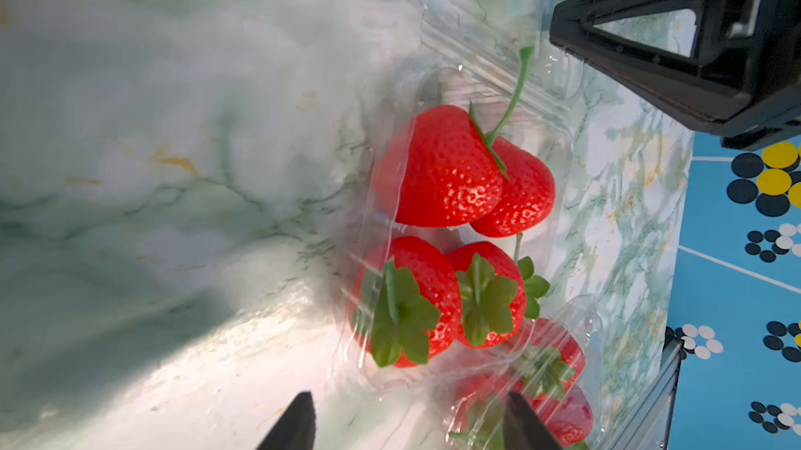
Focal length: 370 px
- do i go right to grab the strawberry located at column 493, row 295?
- Yep
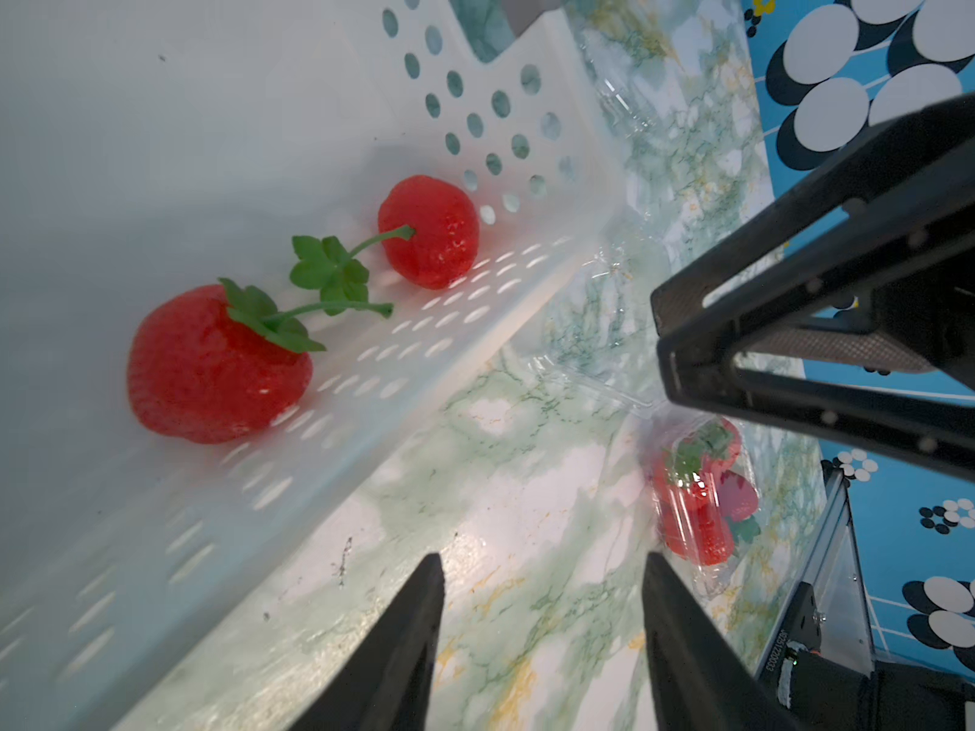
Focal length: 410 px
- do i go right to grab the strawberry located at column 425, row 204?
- Nope
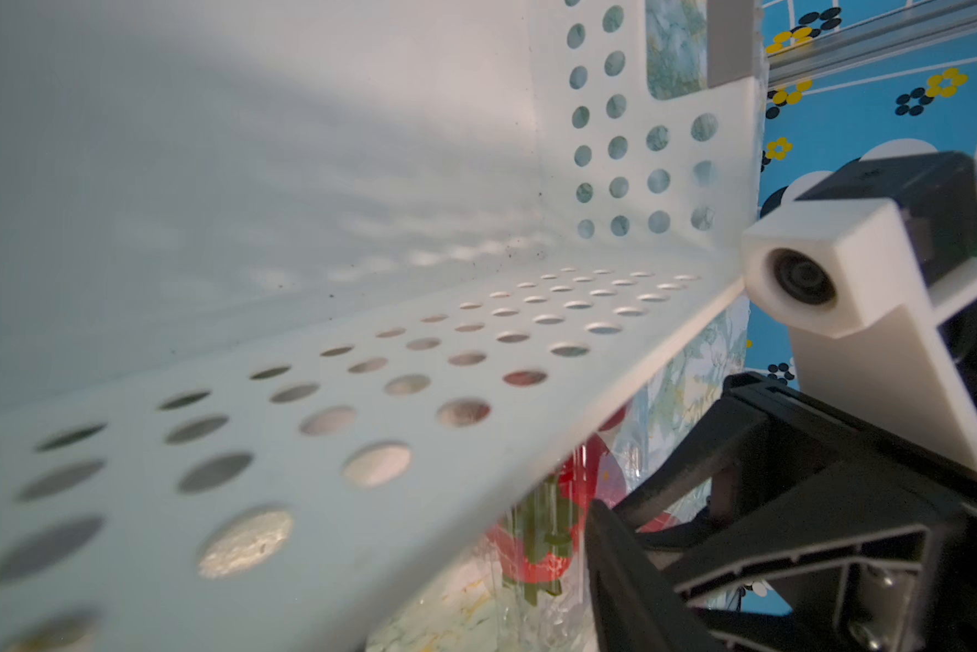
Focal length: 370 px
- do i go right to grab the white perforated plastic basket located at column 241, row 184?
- Nope
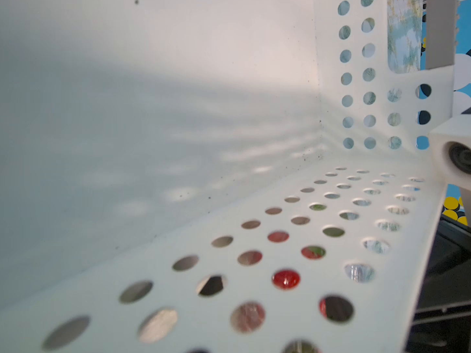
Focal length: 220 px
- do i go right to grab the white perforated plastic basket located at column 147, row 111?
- Nope
